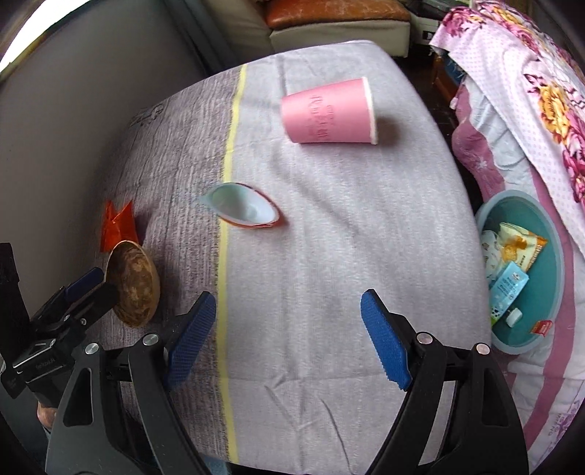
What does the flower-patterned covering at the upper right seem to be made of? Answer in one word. Fabric
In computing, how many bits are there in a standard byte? Eight bits
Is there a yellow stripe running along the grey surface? Yes, there is
which is nearer, the spot at (243, 211) or the spot at (329, 113) Pretty sure it's the spot at (329, 113).
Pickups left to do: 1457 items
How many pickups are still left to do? 1457 items
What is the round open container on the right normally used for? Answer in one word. Holding
